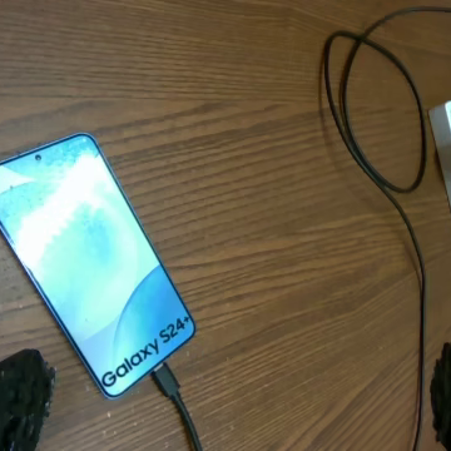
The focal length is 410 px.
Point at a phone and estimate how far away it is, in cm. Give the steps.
Position in the image: (50, 193)
Opposite edges: (27, 152), (157, 363)
Apparent size = √((157 − 27)² + (363 − 152)²) = 248 px
Actual size ≈ 15.7 cm
Depth = focal length × actual size ÷ apparent size = 410 × 15.7 ÷ 248 = 26.0 cm
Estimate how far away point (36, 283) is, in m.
0.238
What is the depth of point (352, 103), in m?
0.455
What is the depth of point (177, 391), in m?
0.280
